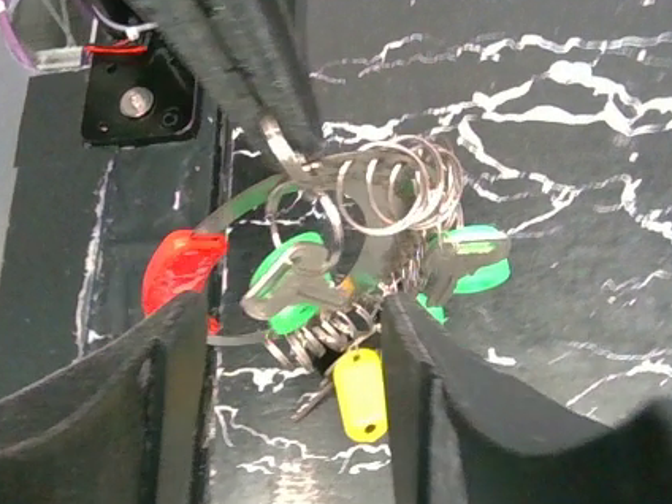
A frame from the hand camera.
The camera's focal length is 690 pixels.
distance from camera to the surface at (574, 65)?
The distance between the lens and the surface at (574, 65) is 36.3 centimetres.
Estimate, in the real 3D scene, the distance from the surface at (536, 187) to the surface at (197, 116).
Straight-line distance, the surface at (536, 187) to the surface at (197, 116): 18.9 centimetres.
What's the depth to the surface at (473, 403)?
The surface at (473, 403) sits 8.4 centimetres from the camera.
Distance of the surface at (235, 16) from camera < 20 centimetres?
Yes.
